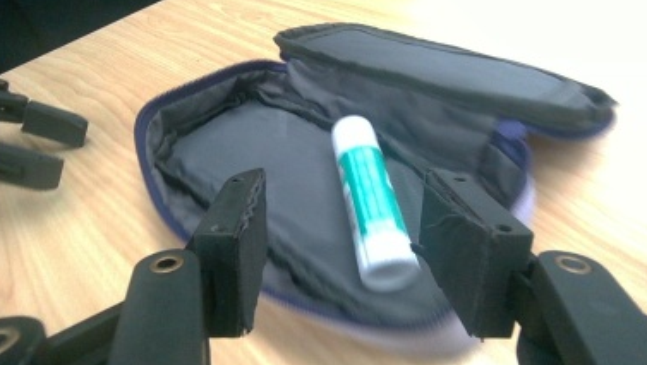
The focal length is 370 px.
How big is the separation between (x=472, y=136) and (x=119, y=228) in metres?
0.210

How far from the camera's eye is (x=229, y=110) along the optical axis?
0.886ft

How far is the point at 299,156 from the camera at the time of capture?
233 millimetres

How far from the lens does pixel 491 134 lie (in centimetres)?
19.3

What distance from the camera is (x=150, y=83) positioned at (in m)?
0.331

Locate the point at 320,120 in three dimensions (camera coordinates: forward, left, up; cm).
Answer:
(25.0, 0.2, 4.2)

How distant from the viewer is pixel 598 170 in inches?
8.32

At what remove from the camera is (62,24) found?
0.989m

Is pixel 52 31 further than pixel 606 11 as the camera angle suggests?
Yes

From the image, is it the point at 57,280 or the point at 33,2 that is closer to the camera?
the point at 57,280

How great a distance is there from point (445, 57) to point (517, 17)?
0.125 meters

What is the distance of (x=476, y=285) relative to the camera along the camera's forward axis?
0.078 meters

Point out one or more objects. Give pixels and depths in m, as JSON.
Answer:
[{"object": "glue stick", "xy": [368, 201], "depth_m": 0.179}, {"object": "open pencil case", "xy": [208, 143], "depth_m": 0.245}]

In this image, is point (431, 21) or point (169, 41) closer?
point (431, 21)

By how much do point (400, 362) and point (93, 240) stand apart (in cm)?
18.4

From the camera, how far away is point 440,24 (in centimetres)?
34.3

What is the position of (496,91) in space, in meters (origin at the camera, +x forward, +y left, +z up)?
(0.194, -0.090, 0.047)
